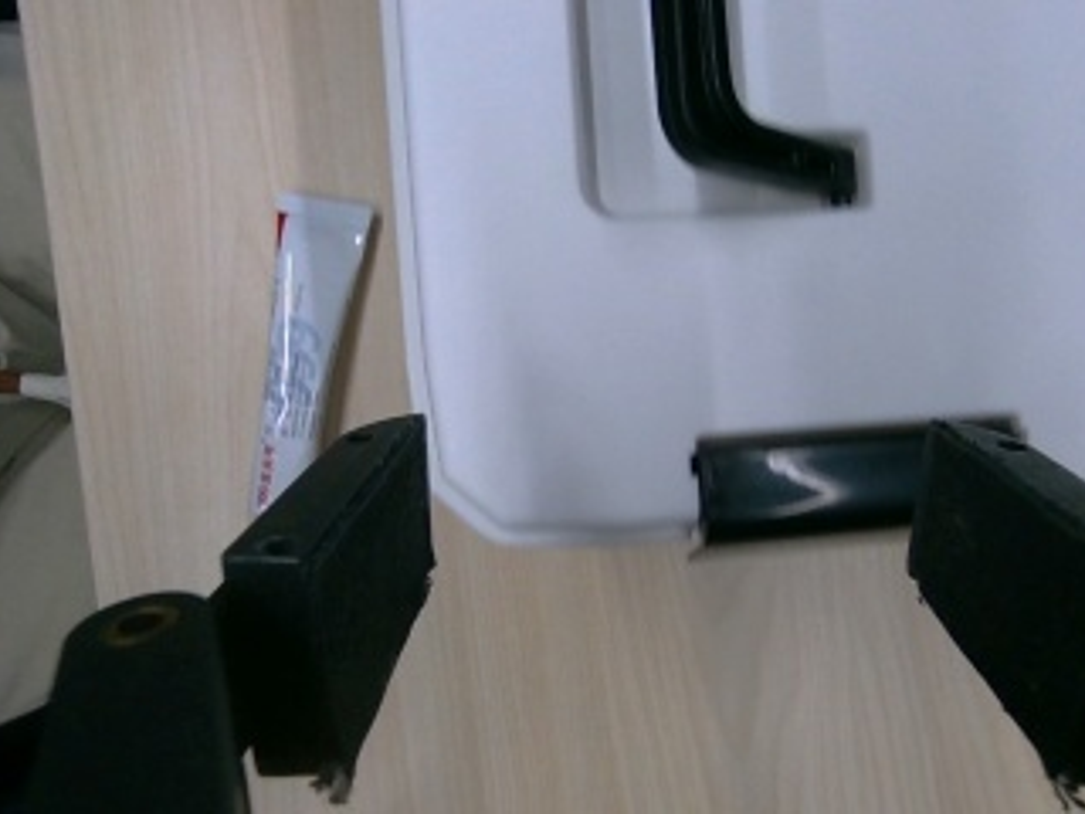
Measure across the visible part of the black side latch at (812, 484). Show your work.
Physical size ~ 2.2 cm
Edge pixels: (808, 429), (816, 533)
Size in the image = sqrt((816 - 808)**2 + (533 - 429)**2) = 104 px
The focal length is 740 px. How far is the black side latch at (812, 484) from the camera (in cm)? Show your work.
Depth = focal length * physical size / size in the image = 740 * 2.2 / 104 = 15.7 cm
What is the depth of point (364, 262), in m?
0.280
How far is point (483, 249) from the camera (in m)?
0.143
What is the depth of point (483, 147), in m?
0.143
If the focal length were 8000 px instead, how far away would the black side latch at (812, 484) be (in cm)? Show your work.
Depth = focal length * physical size / size in the image = 8000 * 2.2 / 104 = 169.2 cm
